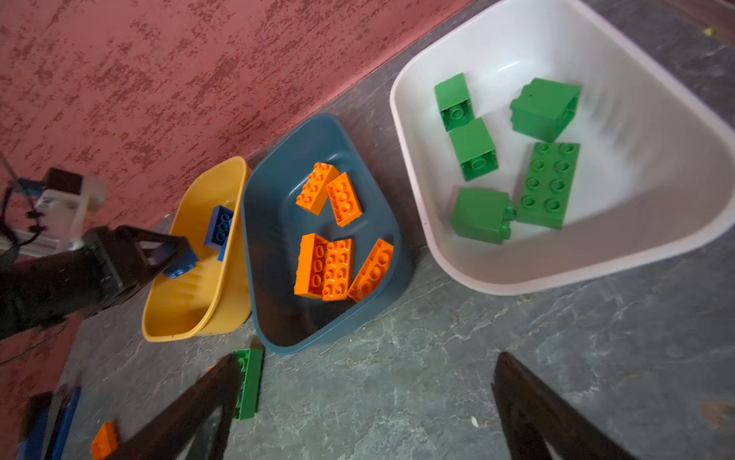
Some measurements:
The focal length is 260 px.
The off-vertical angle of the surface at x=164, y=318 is 7 degrees.
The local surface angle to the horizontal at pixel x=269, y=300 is 84 degrees.
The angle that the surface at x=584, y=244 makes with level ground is 4 degrees.
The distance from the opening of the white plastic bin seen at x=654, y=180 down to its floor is 6 centimeters.
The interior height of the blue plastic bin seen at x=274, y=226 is 6 centimeters.
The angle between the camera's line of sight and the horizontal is 53 degrees.
